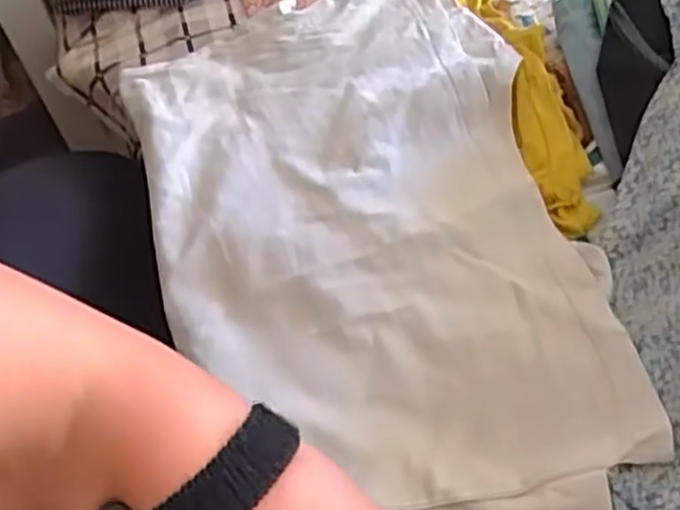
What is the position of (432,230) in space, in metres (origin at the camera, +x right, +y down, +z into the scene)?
(0.060, -0.016, 0.500)

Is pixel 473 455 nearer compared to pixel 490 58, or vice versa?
pixel 473 455

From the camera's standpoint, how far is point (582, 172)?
0.516 metres

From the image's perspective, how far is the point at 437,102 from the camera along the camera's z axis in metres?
0.546

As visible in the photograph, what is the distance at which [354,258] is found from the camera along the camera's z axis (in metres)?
0.503

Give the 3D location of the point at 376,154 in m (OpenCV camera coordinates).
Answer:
(0.026, -0.071, 0.543)

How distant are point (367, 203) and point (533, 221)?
111mm

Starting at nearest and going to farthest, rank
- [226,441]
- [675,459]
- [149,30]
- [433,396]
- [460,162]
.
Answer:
1. [226,441]
2. [675,459]
3. [433,396]
4. [460,162]
5. [149,30]

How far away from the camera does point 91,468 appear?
24.6cm

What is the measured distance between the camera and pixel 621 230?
460 millimetres

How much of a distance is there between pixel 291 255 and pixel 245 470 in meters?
0.269

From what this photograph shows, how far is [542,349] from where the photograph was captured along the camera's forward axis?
1.433 ft

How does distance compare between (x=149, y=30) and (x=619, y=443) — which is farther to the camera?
(x=149, y=30)

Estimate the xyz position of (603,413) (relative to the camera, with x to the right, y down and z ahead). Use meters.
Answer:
(0.141, 0.086, 0.411)

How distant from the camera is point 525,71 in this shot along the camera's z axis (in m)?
0.556

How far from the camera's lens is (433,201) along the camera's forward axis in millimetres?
508

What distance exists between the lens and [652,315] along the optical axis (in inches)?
16.79

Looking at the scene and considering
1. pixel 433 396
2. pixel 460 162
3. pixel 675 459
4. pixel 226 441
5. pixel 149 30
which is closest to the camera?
pixel 226 441

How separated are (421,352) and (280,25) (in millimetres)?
297

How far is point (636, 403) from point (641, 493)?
45 millimetres

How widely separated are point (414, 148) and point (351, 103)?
64 millimetres

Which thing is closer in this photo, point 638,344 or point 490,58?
point 638,344

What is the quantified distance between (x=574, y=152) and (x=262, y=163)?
221 mm
